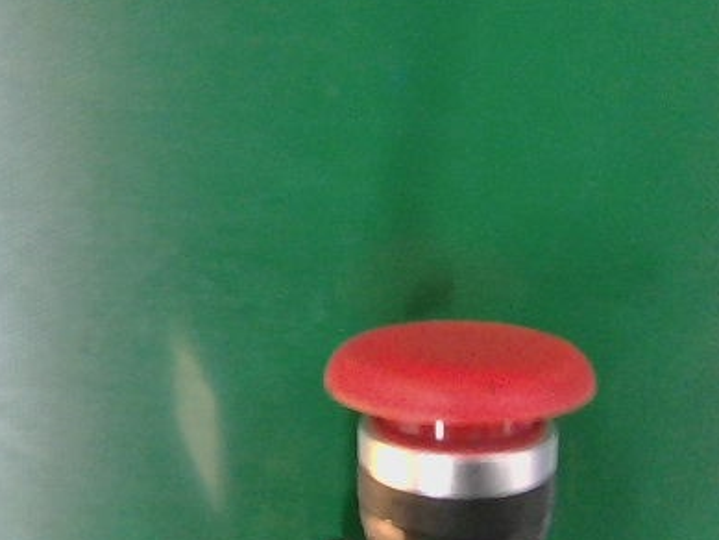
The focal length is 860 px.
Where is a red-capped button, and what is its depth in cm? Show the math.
Pixel: (424, 372)
Endpoints: (326, 372), (592, 372)
Span in the image = 592 - 326 = 266 px
Actual span ≈ 4.2 cm
Depth = focal length * actual span / span in the image = 860 * 4.2 / 266 = 13.6 cm
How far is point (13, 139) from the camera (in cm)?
14.5
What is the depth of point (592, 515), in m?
0.162
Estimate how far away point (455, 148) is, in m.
0.148
